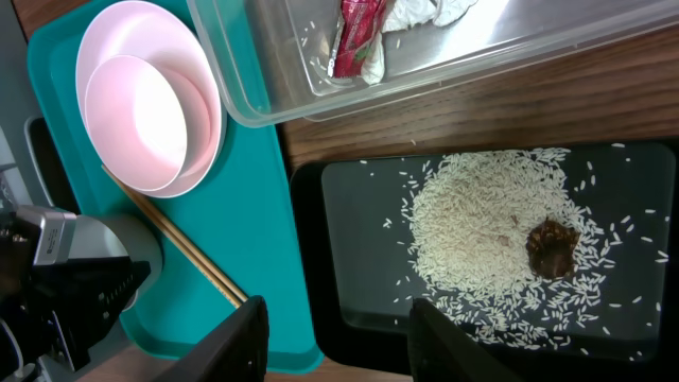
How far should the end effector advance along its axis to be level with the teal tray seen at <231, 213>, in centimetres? About 24.1 centimetres.
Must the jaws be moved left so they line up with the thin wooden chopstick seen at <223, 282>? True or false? True
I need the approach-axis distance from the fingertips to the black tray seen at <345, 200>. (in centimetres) About 20.1 centimetres along the axis.
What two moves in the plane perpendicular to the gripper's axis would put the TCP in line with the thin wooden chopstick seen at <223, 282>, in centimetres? Move the gripper 12.7 centimetres to the left and 18.0 centimetres down.
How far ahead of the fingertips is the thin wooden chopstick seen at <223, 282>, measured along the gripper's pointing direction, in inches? About 9.1 inches, forward only.
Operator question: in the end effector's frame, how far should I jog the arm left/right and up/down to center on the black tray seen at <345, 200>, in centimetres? To center the black tray seen at <345, 200> on the tool axis, the gripper moves 0.6 centimetres to the right and 6.4 centimetres down.
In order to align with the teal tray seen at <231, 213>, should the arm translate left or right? Left, that's it.
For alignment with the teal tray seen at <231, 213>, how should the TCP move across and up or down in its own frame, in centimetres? The alignment correction needed for the teal tray seen at <231, 213> in the gripper frame is 11.0 centimetres to the left and 9.9 centimetres down.
